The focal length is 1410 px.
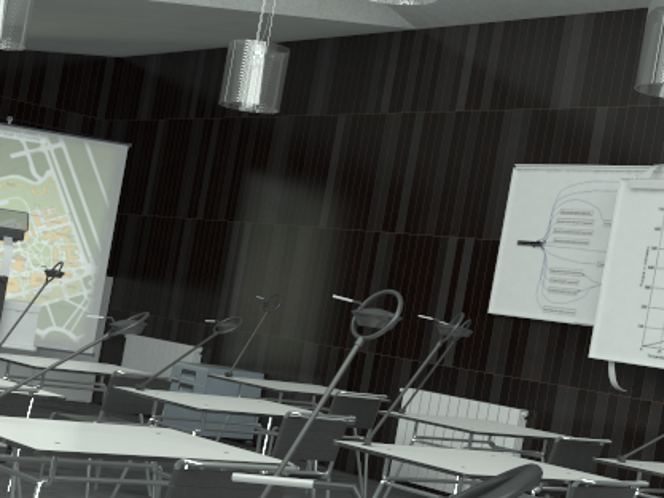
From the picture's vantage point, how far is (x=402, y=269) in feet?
32.9

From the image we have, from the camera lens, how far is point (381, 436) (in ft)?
32.5

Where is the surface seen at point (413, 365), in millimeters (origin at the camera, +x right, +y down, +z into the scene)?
(558, 805, 9795)

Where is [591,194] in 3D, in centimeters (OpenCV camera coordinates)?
(159, -33, 884)

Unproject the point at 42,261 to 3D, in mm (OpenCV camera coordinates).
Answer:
(-2396, 105, 11551)

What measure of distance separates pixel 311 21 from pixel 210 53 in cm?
249

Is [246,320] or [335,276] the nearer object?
[335,276]

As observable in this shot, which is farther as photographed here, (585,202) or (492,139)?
(492,139)

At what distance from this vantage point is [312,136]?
11034 mm

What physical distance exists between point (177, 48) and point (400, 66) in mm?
2701

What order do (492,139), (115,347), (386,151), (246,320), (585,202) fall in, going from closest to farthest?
1. (585,202)
2. (492,139)
3. (386,151)
4. (246,320)
5. (115,347)

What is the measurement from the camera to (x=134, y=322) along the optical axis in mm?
4349

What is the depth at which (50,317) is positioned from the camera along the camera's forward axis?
37.9 feet

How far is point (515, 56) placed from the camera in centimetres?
960

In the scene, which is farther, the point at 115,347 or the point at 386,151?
the point at 115,347

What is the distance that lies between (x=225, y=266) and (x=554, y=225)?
3445 millimetres

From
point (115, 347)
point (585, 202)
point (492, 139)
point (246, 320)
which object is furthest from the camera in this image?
point (115, 347)

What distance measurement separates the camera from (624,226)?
27.5ft

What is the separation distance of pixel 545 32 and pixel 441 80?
924mm

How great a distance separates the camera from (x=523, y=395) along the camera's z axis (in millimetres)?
9028

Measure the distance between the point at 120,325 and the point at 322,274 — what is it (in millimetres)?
6361

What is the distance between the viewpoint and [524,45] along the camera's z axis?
955cm

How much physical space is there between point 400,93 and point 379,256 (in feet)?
3.98
